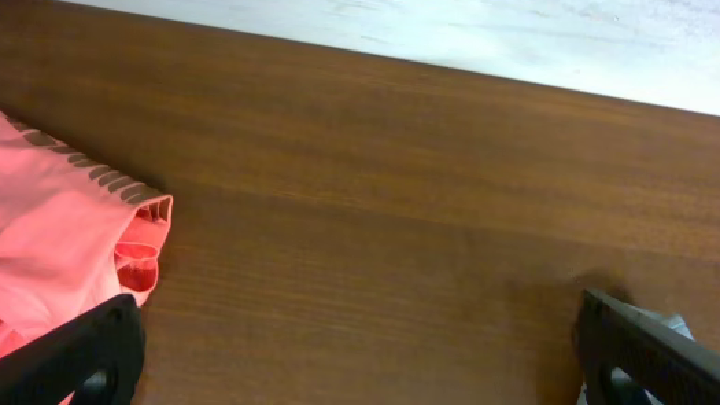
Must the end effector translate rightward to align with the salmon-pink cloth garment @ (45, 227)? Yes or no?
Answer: no
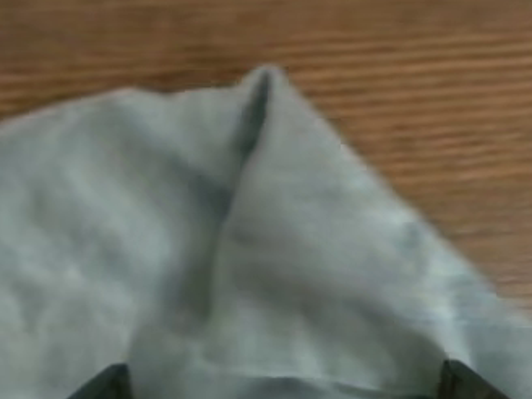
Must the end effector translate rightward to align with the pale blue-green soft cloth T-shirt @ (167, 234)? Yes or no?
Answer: no
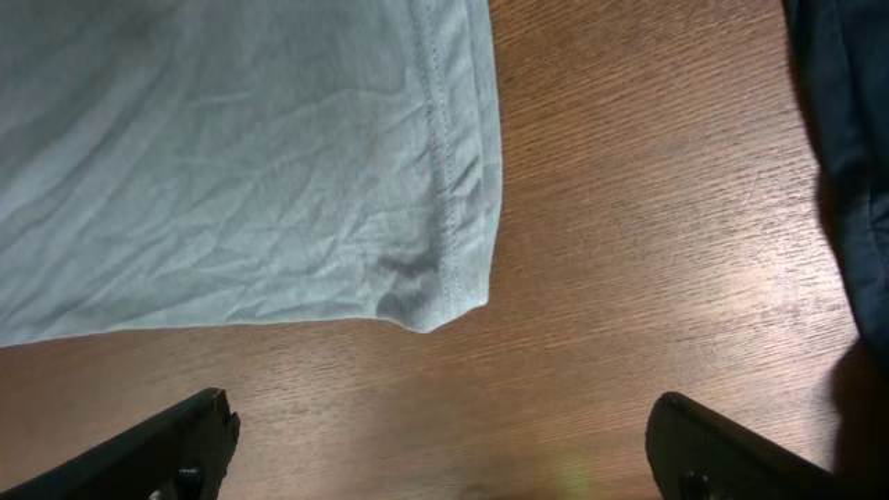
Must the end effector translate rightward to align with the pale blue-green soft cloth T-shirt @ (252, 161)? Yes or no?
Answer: no
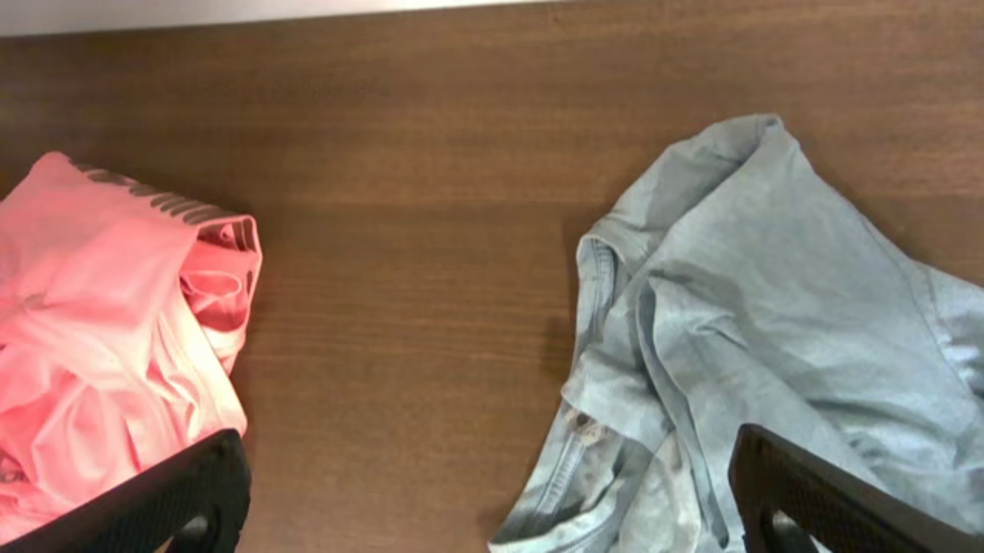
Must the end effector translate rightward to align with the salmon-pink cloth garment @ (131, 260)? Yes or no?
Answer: no
